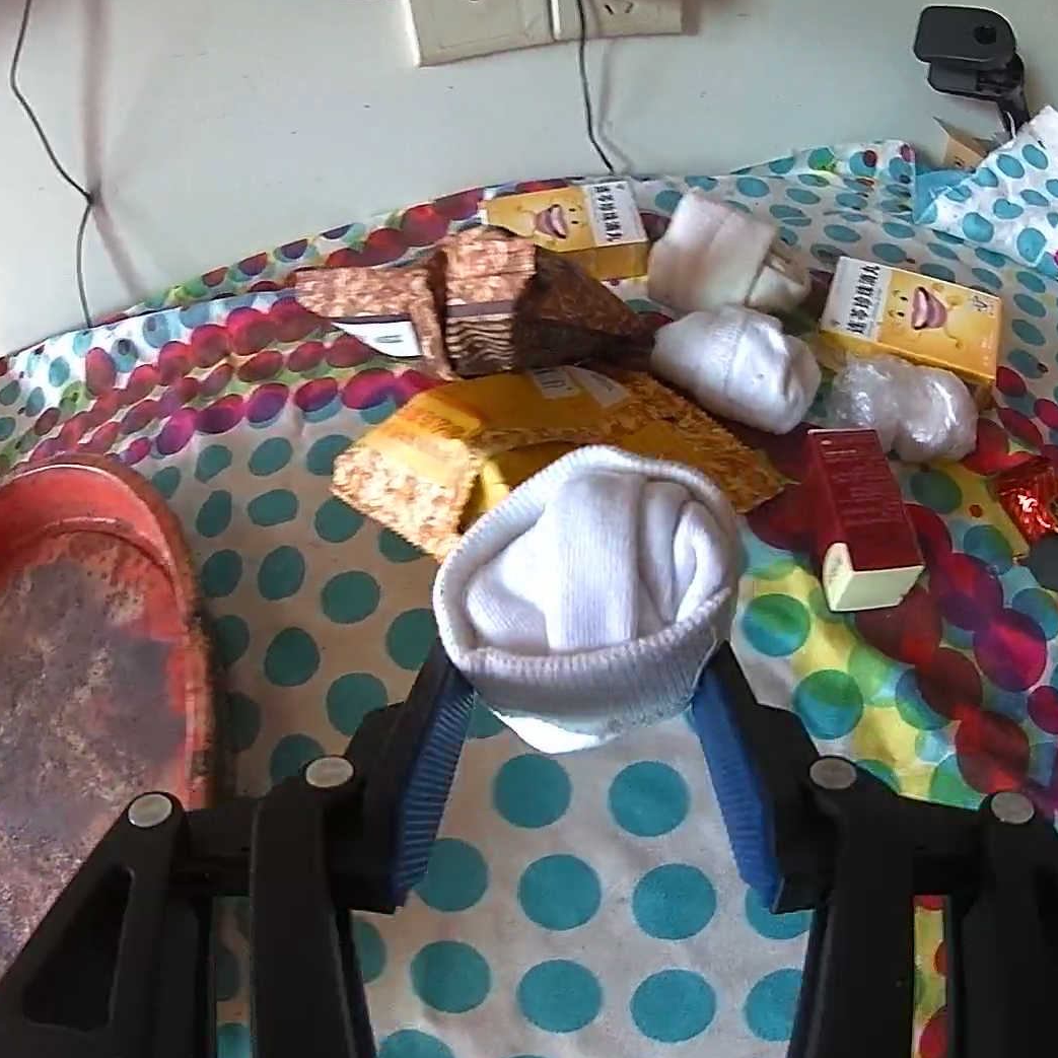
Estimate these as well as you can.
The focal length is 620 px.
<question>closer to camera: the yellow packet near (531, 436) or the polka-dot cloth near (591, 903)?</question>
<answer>polka-dot cloth</answer>
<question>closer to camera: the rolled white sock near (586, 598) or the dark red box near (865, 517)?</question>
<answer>rolled white sock</answer>
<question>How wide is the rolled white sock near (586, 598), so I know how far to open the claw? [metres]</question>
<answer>0.056</answer>
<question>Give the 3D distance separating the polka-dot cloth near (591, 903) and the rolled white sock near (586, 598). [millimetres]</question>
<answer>118</answer>
